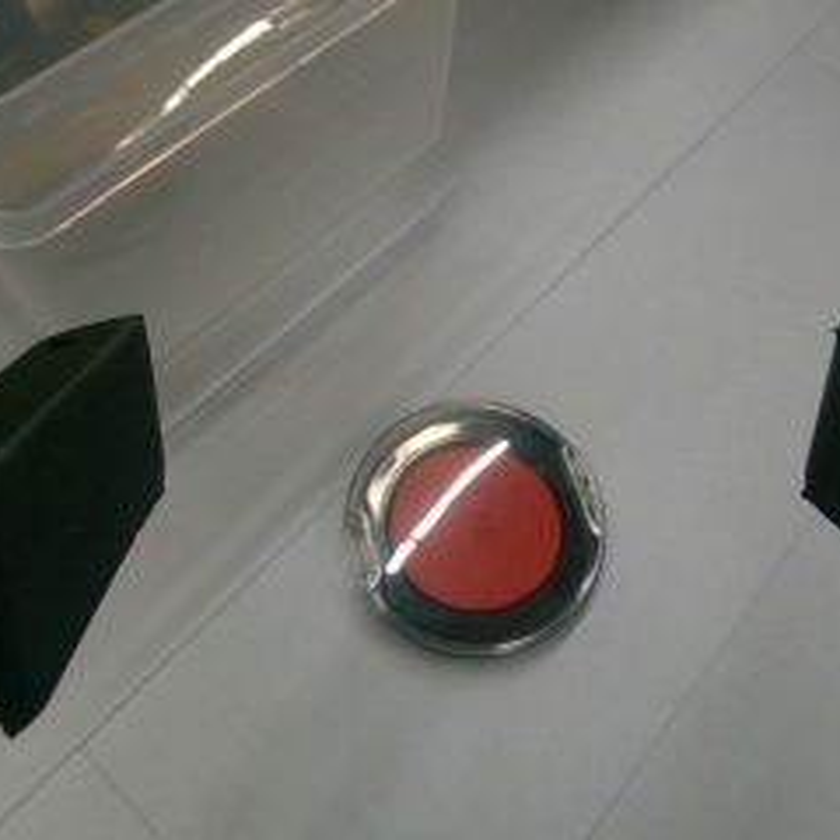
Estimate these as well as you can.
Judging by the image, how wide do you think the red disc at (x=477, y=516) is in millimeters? about 41 mm
